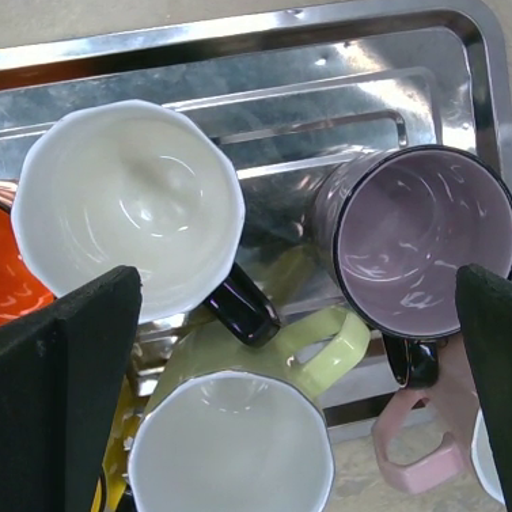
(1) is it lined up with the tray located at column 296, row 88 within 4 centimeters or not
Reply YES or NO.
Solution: NO.
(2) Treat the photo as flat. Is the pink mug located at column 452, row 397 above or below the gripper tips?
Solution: Below.
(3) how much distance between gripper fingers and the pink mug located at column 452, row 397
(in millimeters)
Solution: 141 millimeters.
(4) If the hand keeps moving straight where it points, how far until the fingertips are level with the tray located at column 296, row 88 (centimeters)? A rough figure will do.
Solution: 17 centimeters.
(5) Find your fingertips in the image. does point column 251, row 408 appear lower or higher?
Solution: Lower.
